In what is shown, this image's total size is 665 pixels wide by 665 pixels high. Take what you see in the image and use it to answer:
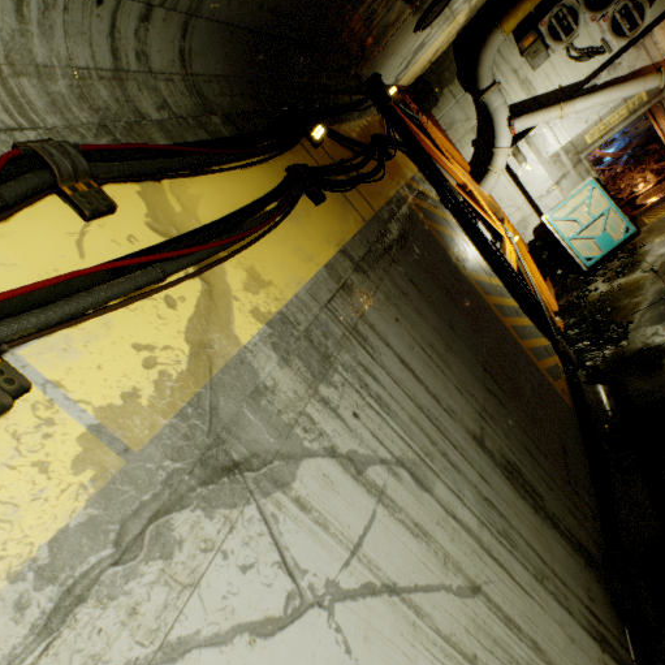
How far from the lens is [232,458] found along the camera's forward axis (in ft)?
6.01

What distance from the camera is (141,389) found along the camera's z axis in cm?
173

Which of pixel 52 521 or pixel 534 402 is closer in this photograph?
pixel 52 521

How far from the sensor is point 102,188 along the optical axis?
2.19m

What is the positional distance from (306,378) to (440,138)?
11.2 meters

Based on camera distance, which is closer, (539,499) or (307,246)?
(307,246)

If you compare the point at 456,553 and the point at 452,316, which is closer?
the point at 456,553

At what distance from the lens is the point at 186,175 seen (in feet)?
8.72

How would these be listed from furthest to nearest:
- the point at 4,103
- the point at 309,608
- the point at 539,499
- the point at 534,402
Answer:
the point at 534,402 → the point at 539,499 → the point at 4,103 → the point at 309,608

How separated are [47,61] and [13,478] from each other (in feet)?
6.72

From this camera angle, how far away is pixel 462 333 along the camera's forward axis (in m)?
4.74

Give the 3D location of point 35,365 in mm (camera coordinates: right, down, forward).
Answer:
(-1044, 122, 1515)

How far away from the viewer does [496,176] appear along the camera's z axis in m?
11.9

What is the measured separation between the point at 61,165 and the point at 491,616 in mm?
3370

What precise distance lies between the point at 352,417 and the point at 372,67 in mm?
7125

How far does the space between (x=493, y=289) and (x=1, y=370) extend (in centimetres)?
671

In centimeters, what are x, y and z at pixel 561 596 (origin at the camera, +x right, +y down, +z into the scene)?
(189, 218, 318)

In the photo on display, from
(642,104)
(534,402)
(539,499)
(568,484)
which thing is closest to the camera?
(539,499)

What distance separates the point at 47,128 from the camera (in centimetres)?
214

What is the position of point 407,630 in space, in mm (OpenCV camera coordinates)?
(382, 1502, 1963)

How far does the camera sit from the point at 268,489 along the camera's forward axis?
1.87 metres

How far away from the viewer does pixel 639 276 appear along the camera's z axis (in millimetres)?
9839

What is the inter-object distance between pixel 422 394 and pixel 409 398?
0.73 ft
